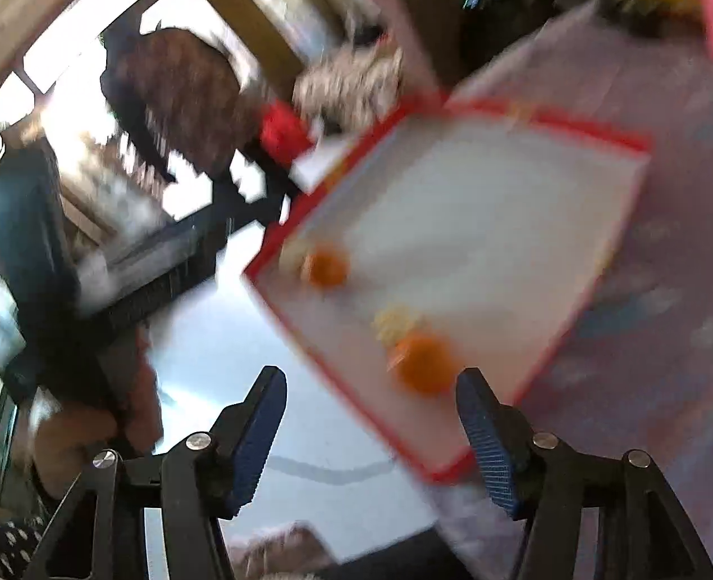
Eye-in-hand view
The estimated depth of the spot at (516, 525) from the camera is 13 centimetres.
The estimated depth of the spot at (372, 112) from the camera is 178 centimetres.
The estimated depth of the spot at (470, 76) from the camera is 126 centimetres.
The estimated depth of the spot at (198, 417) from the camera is 144 centimetres.
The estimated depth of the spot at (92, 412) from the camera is 13 centimetres.
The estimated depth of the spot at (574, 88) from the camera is 27 centimetres.
